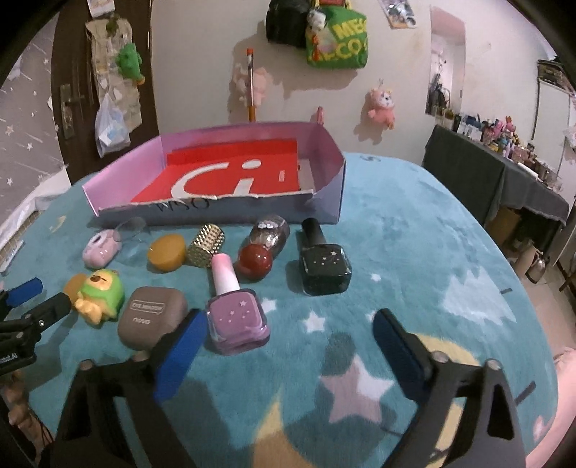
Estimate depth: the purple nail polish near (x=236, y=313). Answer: 12.4 cm
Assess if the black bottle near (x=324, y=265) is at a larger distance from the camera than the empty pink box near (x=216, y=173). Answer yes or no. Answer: no
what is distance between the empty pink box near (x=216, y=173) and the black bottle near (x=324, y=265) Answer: 26.2 cm
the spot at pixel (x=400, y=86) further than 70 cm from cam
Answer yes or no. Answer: yes
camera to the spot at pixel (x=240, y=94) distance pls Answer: 97.7 cm
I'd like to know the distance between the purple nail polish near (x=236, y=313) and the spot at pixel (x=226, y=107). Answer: 135.4 cm
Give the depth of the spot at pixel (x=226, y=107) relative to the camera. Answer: 108.4 cm
